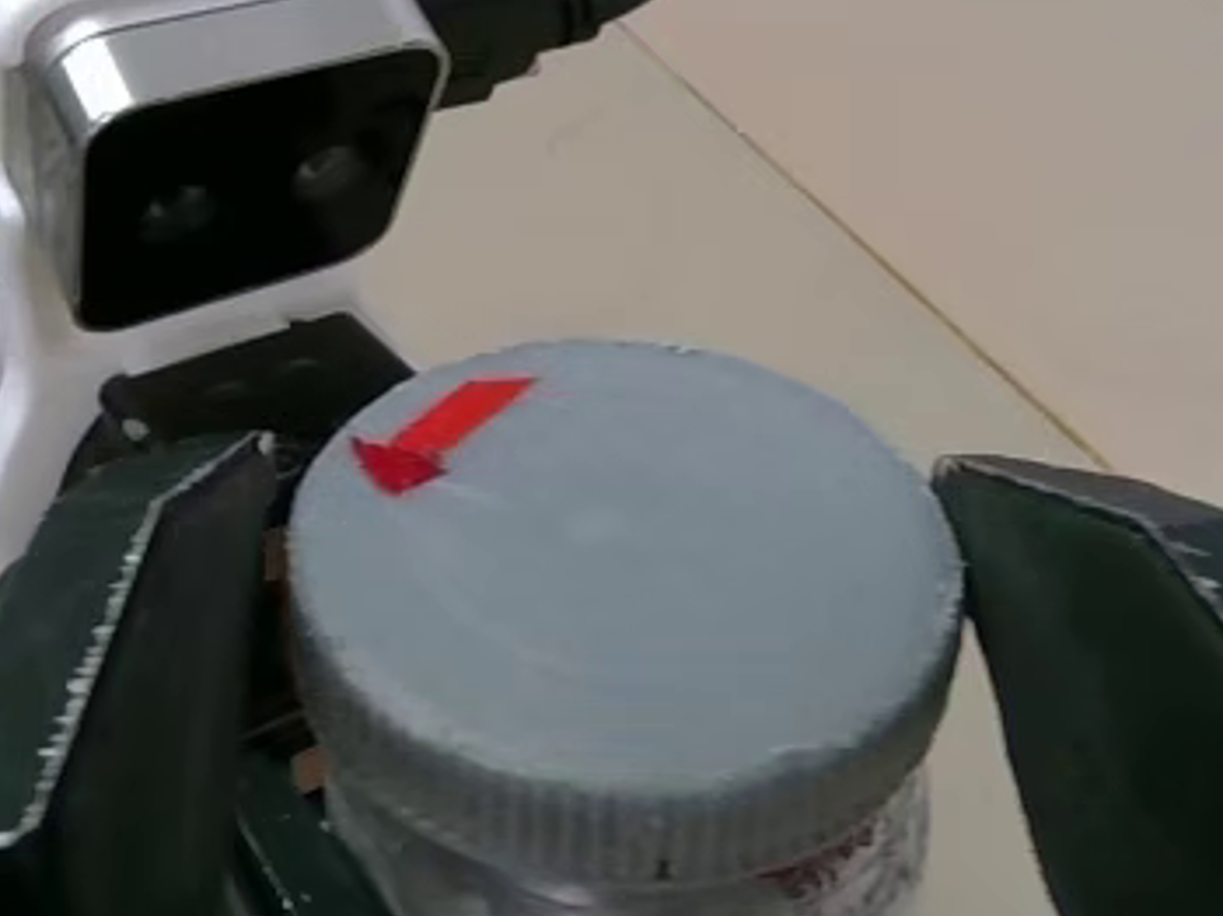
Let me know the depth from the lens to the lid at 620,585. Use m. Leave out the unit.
0.093
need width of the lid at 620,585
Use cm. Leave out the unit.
4.4
